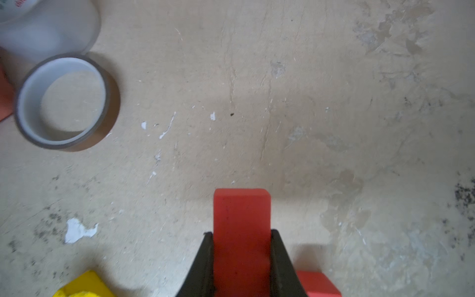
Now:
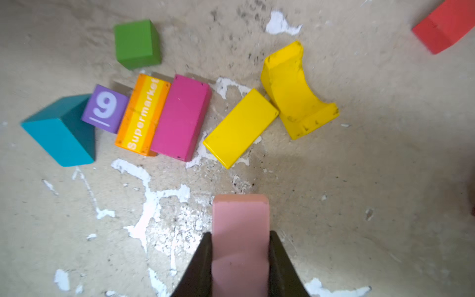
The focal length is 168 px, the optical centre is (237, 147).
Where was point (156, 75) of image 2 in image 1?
out of view
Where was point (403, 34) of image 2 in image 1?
[189, 196]
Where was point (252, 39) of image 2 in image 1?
[54, 256]
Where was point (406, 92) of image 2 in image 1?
hidden
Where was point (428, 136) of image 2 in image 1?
hidden
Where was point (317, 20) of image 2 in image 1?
[111, 213]
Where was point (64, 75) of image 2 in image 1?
out of view
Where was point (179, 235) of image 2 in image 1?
out of view
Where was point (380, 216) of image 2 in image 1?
out of view
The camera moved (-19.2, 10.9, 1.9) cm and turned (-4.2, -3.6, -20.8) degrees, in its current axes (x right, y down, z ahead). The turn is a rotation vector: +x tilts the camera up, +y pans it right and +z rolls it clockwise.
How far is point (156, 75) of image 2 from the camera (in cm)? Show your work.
Match in image 1: out of view, so can't triangulate
Estimated depth ≈ 14.9 cm
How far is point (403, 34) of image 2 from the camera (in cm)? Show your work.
Match in image 1: (189, 196)
Lens distortion: small, but non-square pixels can throw off triangulation
Estimated depth ≈ 14.7 cm
